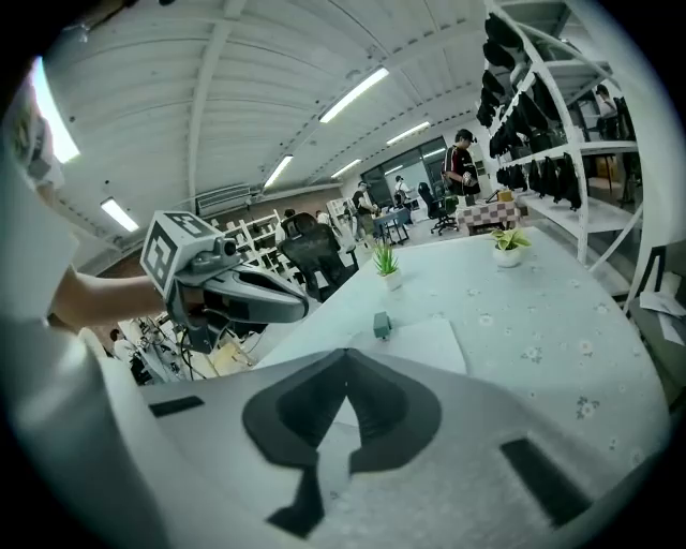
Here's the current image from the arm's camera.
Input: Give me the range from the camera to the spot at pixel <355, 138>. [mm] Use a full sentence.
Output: Seen from the camera, the spot at pixel <355, 138> lies at a depth of 3691 millimeters.
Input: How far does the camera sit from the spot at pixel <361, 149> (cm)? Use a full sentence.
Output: The spot at pixel <361, 149> sits 446 centimeters from the camera.
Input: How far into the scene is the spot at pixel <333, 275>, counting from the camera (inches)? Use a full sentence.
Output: Seen from the camera, the spot at pixel <333, 275> lies at a depth of 59 inches.
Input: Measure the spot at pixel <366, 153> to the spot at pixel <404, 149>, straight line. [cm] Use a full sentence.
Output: Measured point to point, the spot at pixel <366, 153> and the spot at pixel <404, 149> are 134 centimeters apart.
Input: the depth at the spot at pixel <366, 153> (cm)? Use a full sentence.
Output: The camera is separated from the spot at pixel <366, 153> by 486 centimeters.
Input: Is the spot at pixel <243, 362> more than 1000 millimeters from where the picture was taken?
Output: Yes.
